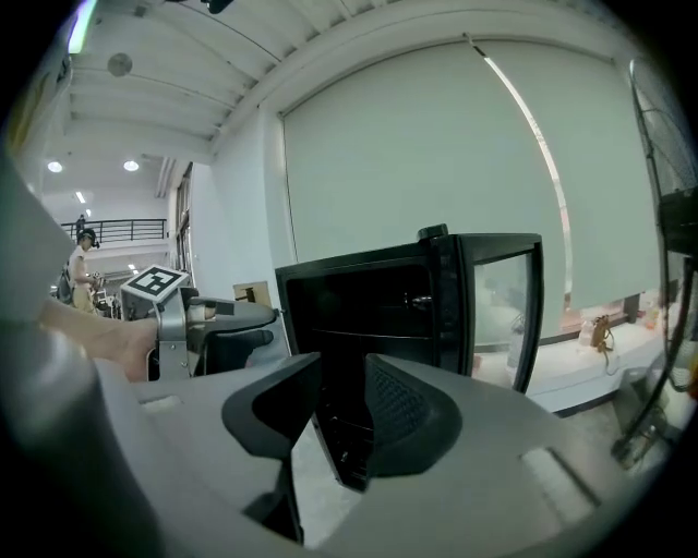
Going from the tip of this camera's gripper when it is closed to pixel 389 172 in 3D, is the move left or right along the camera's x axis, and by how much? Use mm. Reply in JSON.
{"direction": "right", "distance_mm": 228}

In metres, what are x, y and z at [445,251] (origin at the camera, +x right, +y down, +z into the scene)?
(0.104, -0.028, 0.162)

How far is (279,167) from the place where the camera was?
109.4 centimetres

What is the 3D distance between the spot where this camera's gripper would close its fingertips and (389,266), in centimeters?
17.0

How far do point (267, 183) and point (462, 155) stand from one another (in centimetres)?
120.9

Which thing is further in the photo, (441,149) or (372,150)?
(372,150)

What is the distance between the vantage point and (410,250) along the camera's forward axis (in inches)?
8.96

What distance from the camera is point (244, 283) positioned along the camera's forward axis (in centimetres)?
120.3

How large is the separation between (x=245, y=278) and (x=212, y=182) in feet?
4.472

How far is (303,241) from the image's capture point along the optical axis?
44.68 inches

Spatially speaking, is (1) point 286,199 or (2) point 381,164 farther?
(1) point 286,199

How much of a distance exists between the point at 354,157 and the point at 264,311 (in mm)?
1023

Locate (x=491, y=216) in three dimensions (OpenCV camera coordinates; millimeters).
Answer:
(658, -280, 596)

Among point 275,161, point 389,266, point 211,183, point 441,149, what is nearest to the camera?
point 389,266

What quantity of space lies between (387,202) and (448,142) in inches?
17.90

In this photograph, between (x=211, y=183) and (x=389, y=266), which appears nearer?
(x=389, y=266)

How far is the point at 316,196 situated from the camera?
1027 mm

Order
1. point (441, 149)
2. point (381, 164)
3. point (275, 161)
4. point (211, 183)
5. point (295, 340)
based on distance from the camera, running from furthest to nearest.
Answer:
point (211, 183) → point (275, 161) → point (381, 164) → point (441, 149) → point (295, 340)

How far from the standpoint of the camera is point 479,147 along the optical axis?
0.549 metres

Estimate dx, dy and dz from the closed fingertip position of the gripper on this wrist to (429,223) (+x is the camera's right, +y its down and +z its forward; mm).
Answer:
(403, -314, 639)

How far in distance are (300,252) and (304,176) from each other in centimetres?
55.5

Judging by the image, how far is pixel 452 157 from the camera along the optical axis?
0.625 m

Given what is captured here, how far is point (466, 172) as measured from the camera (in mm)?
611

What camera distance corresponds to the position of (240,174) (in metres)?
1.132

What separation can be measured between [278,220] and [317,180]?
393 millimetres

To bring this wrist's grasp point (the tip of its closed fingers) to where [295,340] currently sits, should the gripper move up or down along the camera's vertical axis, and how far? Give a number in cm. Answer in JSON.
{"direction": "down", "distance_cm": 10.5}

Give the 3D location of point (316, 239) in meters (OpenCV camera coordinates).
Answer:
(-0.213, -0.251, 1.075)
